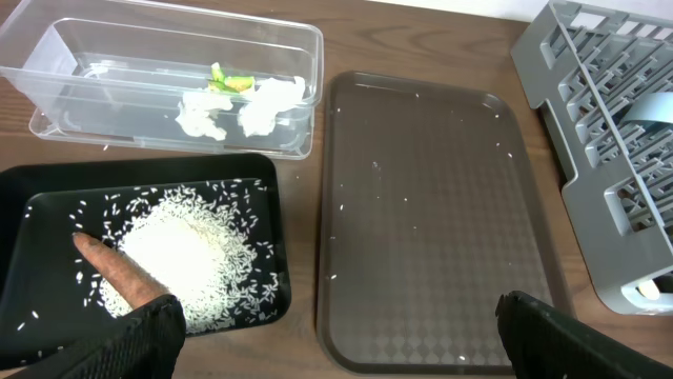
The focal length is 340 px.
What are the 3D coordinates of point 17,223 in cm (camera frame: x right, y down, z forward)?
(-32.3, 3.4, 34.0)

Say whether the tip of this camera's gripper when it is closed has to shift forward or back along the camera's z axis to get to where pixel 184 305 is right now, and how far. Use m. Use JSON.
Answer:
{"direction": "forward", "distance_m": 0.238}

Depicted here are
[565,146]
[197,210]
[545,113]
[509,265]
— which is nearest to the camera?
[197,210]

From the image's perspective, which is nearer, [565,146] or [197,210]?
[197,210]

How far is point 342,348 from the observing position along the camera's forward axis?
341mm

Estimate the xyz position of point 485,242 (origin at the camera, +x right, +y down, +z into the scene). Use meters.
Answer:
(0.185, 0.066, 0.429)

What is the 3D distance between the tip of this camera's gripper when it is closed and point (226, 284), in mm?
286

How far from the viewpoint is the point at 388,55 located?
0.570 meters

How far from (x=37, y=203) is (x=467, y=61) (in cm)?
64.2

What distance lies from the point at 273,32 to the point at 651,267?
0.507 metres

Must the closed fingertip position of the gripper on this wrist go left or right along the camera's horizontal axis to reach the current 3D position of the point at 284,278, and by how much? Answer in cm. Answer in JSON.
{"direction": "left", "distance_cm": 5.6}

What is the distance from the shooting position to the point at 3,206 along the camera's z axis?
330mm

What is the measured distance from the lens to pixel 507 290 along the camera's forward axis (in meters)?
0.403

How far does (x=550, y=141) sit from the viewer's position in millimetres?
540

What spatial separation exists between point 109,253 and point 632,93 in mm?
723

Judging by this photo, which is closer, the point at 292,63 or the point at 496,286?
the point at 496,286

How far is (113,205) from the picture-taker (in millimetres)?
368

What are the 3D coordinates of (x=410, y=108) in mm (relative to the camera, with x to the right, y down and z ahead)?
(109, -123, 518)

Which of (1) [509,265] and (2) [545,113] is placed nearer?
(1) [509,265]

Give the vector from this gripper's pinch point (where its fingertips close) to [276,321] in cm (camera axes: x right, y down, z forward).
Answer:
(-6.2, 9.9, 24.9)

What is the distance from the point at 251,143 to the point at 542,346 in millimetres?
390

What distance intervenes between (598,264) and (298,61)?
464mm

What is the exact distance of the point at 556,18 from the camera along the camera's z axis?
53.3cm

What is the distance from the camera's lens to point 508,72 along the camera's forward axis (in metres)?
0.606

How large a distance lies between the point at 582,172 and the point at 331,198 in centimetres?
34.6

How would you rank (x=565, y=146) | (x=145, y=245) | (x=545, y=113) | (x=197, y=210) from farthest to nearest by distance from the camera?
(x=545, y=113) → (x=565, y=146) → (x=197, y=210) → (x=145, y=245)

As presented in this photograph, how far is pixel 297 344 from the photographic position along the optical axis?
0.337m
